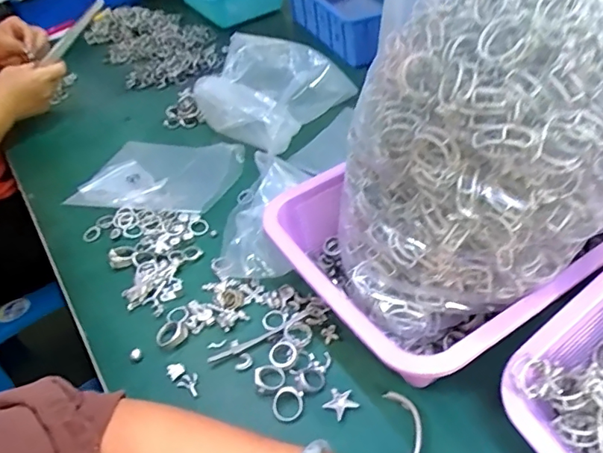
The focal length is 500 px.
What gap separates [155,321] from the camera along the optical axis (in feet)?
1.524

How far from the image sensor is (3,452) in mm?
250

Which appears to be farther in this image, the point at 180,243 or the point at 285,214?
the point at 180,243

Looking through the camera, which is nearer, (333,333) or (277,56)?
(333,333)

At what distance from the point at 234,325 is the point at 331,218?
0.136 meters

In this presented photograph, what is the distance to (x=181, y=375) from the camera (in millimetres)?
419

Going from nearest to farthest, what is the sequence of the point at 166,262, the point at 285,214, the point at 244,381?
the point at 244,381, the point at 285,214, the point at 166,262

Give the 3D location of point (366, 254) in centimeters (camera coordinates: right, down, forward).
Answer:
(5.2, 2.2, 39.8)

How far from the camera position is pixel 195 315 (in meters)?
0.461

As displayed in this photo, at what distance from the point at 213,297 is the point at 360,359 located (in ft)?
0.508

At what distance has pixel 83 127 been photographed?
802mm

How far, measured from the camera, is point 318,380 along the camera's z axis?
1.329ft

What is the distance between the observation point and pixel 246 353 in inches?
16.80

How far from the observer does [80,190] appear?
24.71 inches

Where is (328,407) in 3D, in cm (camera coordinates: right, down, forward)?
(2.1, 13.9, 38.4)

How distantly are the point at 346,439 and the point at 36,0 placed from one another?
3.194ft

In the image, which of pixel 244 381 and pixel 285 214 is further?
pixel 285 214

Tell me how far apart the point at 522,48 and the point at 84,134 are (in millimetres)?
715

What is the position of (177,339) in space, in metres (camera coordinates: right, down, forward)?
(-0.111, 0.101, 0.444)

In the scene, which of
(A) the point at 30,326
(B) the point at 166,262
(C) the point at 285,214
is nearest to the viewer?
(C) the point at 285,214

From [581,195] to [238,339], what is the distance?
291 mm

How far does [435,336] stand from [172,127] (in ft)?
1.671

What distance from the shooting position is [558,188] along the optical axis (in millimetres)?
283
